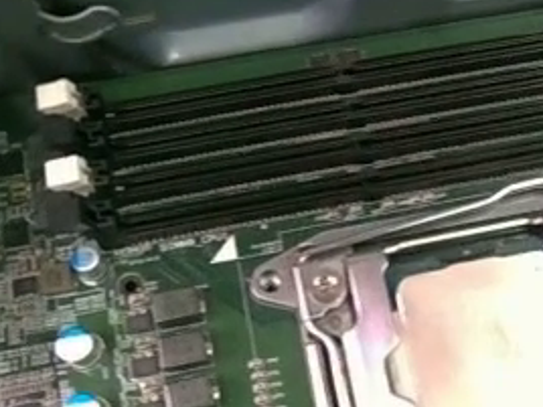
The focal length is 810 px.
- nearest to cam (the cpu cover at (361,331)|the spot at pixel (185,90)): cpu cover at (361,331)
- Distance (the cpu cover at (361,331), the spot at pixel (388,84)) (inches): 3
- the spot at pixel (185,90) → the spot at pixel (511,92) length (inches): 3
- the spot at pixel (1,13) range from camera (inches): 7
- the spot at pixel (511,92) camera depth (inches): 8
- the spot at pixel (353,114) camera range (inches): 8
